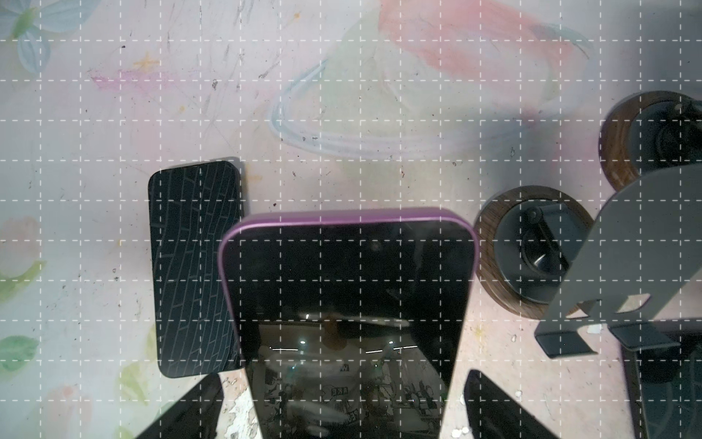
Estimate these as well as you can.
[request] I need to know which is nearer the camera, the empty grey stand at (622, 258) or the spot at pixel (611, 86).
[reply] empty grey stand at (622, 258)
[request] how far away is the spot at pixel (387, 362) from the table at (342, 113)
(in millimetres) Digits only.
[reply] 188
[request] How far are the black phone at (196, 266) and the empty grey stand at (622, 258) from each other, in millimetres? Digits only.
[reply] 258
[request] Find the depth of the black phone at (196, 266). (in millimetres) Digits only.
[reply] 191
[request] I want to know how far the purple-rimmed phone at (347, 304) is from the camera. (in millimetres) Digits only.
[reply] 71
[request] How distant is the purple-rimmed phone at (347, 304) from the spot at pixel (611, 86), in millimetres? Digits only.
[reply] 293
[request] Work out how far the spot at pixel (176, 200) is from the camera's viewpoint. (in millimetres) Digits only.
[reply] 196
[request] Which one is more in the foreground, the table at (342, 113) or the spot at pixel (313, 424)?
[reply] spot at pixel (313, 424)
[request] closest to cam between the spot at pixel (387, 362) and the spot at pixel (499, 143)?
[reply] spot at pixel (387, 362)
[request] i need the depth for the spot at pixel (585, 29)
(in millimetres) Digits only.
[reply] 212
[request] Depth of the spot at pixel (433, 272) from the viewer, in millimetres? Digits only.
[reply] 68
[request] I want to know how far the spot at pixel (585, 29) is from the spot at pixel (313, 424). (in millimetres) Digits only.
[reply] 340
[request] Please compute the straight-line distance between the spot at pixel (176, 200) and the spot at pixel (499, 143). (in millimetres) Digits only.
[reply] 265
